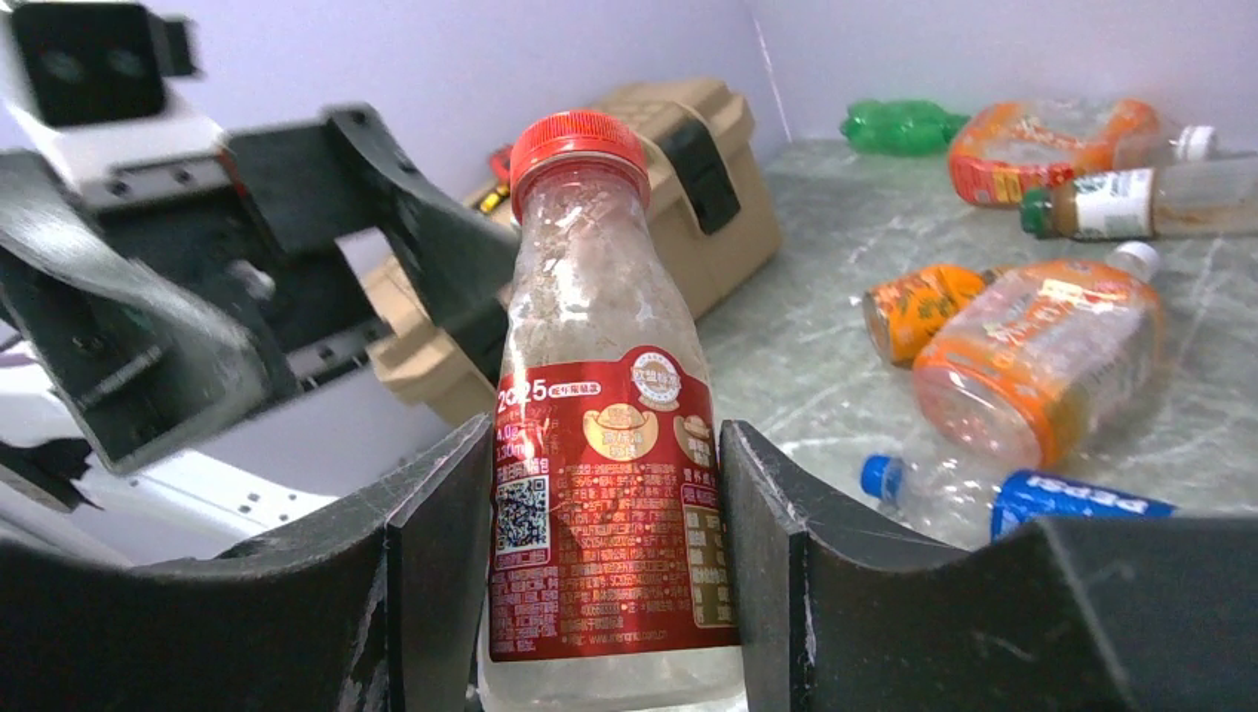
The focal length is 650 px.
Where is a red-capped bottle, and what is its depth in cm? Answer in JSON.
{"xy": [608, 631], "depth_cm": 11.0}
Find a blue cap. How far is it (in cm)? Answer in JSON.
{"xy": [884, 467], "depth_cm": 43.6}
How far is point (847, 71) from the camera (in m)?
0.823
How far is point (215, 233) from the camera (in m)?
0.236
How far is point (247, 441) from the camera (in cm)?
71.7
